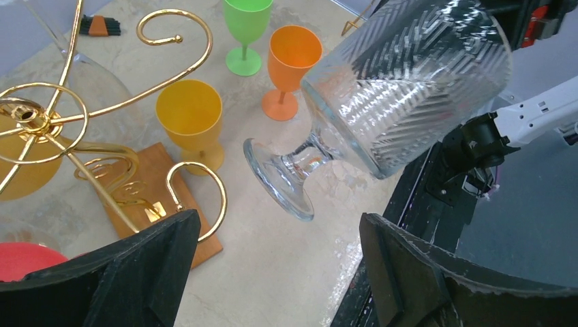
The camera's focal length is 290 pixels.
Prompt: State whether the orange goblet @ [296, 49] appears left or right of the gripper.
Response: right

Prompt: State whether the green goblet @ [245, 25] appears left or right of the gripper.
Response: left

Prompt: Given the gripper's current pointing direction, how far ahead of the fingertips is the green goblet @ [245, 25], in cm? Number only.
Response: 41.0

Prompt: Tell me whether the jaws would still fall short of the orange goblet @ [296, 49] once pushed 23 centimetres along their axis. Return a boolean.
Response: True

